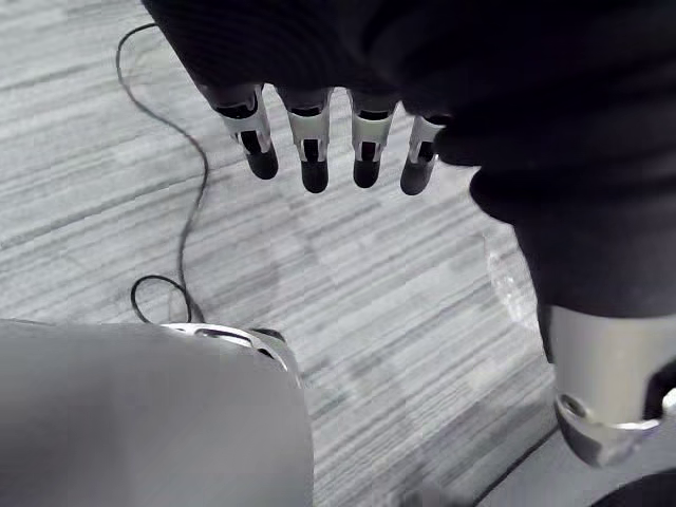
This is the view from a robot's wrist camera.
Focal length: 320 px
What's nearer the camera in this picture, the surface at (507, 362) or the surface at (187, 337)? Use a full sentence.
In the comparison between the surface at (507, 362) and the surface at (187, 337), the closer to the camera is the surface at (187, 337).
Identify the one closer to the camera: the surface at (356, 180) or the surface at (472, 452). Use a full sentence.
Comparing how far the surface at (356, 180) and the surface at (472, 452) are from the camera, the nearer is the surface at (356, 180).
I'd like the distance from the camera to the surface at (427, 413). Use a full sentence.
The picture puts the surface at (427, 413) at a depth of 596 mm.
What's the depth of the surface at (39, 66) in this frame? Use a full sentence.
The surface at (39, 66) sits 596 mm from the camera.
